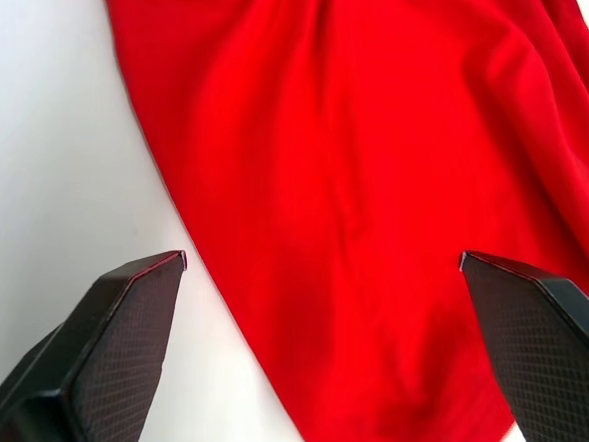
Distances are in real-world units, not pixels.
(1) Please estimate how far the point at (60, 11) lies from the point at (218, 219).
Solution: Looks like 11.3 centimeters.
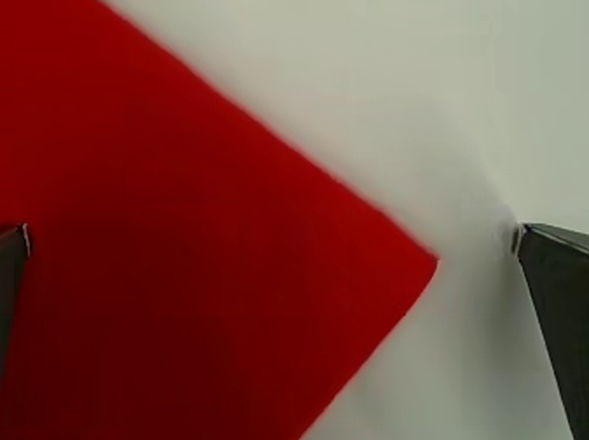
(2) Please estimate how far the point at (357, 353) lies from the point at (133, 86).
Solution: Looks like 5.2 centimeters.
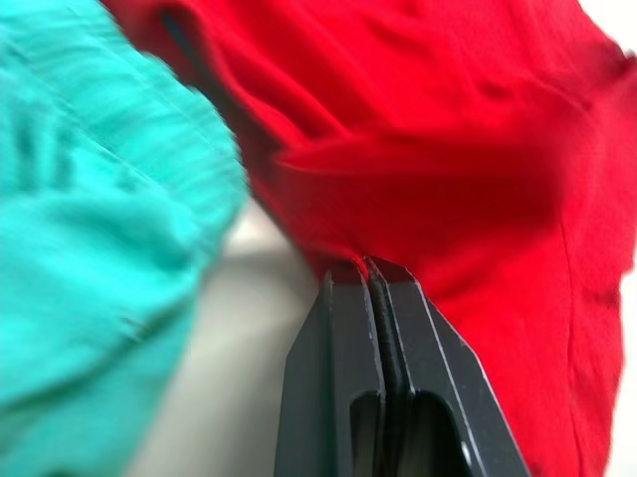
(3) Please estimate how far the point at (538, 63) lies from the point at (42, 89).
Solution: Looks like 21.7 centimeters.
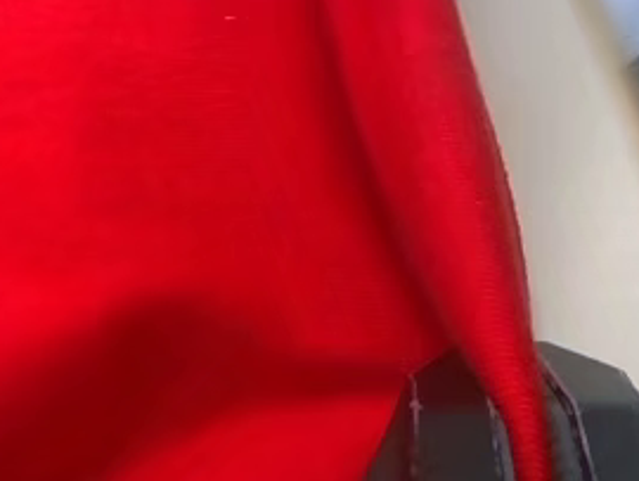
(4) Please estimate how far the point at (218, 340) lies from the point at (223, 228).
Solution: Looks like 1.3 centimeters.
